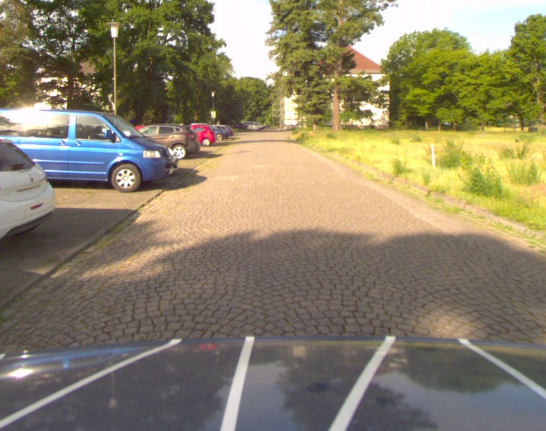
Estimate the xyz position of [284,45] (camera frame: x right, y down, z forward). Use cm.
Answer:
(141, -2016, 4696)

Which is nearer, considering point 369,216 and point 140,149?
point 369,216

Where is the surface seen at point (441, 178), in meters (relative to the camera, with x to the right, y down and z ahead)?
(4.21, -0.97, 10.73)

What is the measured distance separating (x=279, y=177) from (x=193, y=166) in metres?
5.06

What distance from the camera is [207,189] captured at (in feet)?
36.1

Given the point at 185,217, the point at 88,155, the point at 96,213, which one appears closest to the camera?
the point at 185,217

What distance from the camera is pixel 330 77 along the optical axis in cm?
5342

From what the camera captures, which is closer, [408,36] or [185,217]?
[185,217]

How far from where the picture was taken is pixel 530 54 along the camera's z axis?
36136 millimetres

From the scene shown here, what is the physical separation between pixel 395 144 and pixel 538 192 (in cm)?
1922

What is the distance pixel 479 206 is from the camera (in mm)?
7928

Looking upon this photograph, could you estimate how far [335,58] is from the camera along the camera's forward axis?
162ft

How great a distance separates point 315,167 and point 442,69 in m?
42.1

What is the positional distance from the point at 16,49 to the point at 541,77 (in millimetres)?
46160

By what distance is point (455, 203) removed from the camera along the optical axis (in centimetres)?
860

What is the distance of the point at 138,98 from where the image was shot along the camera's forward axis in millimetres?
53117

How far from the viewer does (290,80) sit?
4921 centimetres

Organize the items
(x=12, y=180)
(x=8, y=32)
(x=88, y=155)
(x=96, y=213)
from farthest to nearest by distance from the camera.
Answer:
(x=8, y=32) → (x=88, y=155) → (x=96, y=213) → (x=12, y=180)

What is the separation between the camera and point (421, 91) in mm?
51765

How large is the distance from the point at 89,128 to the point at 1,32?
29.7m

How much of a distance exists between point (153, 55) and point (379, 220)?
170 feet

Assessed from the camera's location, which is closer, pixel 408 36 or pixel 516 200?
pixel 516 200

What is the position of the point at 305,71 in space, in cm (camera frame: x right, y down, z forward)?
(388, -1696, 4760)
